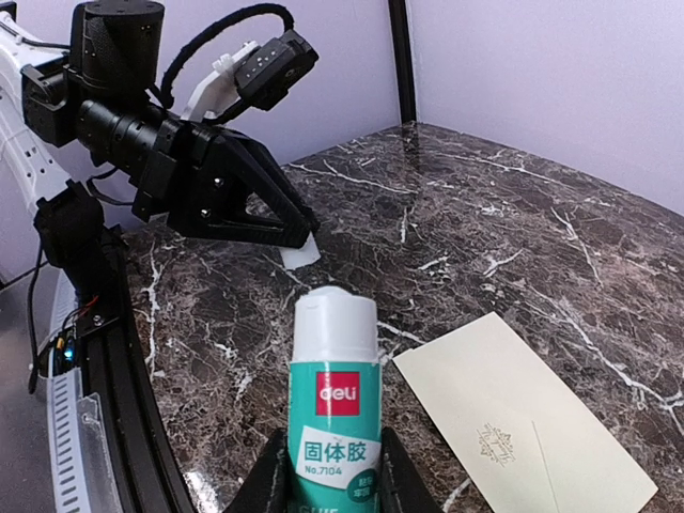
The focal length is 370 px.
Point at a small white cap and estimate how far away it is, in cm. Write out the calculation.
Position in the image: (336, 321)
Endpoints: (295, 324), (377, 325)
Size in the image = sqrt((377 - 295)**2 + (325 - 324)**2) = 82 px
True size ~ 2.0 cm
Depth = focal length * true size / size in the image = 370 * 2.0 / 82 = 9.0 cm
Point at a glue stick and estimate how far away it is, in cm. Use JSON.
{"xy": [333, 435], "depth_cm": 7.4}
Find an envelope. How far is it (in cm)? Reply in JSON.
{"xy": [532, 448], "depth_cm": 20.8}
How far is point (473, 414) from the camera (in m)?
0.241
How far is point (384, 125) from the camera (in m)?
0.872
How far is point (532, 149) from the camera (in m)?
0.627
